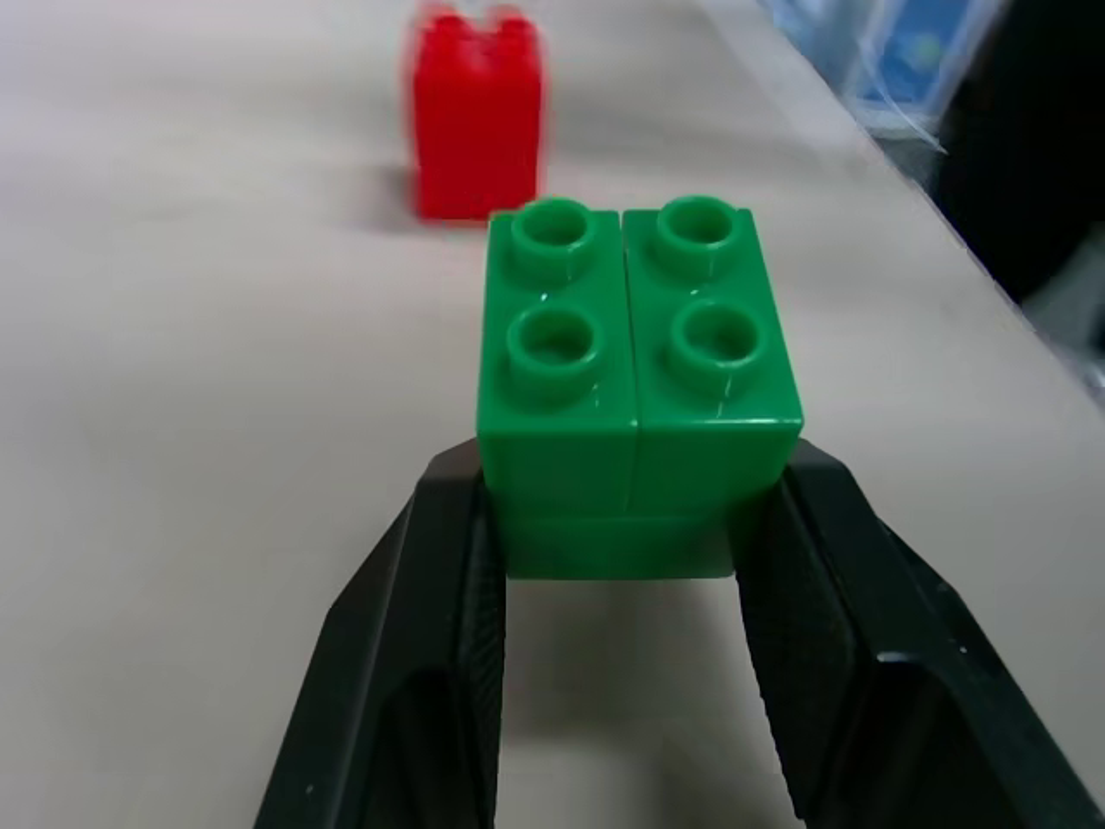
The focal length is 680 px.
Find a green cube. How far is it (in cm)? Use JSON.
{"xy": [558, 398], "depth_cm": 7.0}
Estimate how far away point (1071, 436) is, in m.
0.136
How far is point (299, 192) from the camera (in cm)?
17.6
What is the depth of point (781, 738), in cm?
8.1
